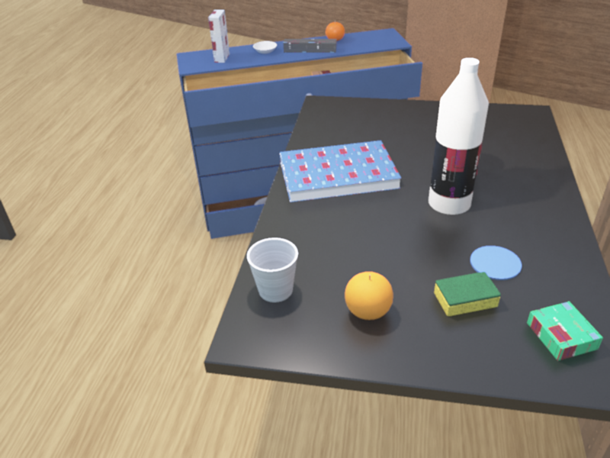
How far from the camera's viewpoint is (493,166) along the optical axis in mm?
1333

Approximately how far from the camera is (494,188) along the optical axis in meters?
1.263

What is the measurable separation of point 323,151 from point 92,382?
1.200m

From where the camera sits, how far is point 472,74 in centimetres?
103.5

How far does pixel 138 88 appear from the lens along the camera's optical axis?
12.531 feet

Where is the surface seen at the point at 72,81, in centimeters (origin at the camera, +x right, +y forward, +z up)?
(-159.3, 394.7, 101.3)

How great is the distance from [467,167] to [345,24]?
122.89 inches

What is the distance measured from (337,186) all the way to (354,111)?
40.1 centimetres

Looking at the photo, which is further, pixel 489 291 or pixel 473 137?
pixel 473 137

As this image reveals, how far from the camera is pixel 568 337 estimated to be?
35.13 inches

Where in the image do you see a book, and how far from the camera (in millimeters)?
(338, 171), 1288 millimeters

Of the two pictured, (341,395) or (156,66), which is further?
(156,66)

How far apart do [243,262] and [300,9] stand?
3.413m

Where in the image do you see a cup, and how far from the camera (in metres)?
(272,259), 1.036 metres

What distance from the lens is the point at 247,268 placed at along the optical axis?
1.086m

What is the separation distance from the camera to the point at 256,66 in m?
2.168

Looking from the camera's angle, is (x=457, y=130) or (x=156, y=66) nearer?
(x=457, y=130)

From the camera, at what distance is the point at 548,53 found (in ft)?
10.980

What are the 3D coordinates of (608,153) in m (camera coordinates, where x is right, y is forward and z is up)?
(1.574, 2.979, 0.393)
